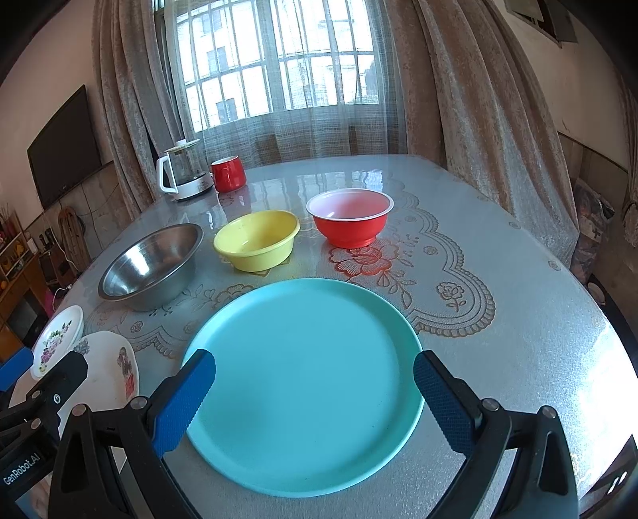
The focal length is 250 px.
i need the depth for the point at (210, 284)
Around 299 mm.
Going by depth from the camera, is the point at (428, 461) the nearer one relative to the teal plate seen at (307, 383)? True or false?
True
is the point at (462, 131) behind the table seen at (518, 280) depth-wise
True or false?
True
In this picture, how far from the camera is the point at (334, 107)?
Around 883 mm.
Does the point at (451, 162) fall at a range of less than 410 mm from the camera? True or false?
False
